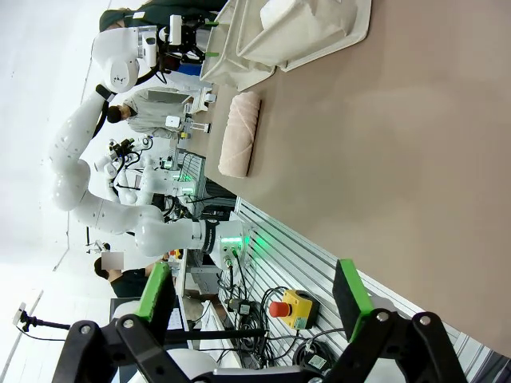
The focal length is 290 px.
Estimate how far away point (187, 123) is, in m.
2.44
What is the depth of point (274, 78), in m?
0.65
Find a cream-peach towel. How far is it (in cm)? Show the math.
Position in the image: (242, 132)
Edge pixels: (232, 176), (248, 92)
Span in the image = √((248 − 232)² + (176 − 92)²) = 86 px
True span ≈ 21.3 cm
Depth = focal length × true span / span in the image = 290 × 21.3 / 86 = 71.8 cm
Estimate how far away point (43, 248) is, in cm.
433.2
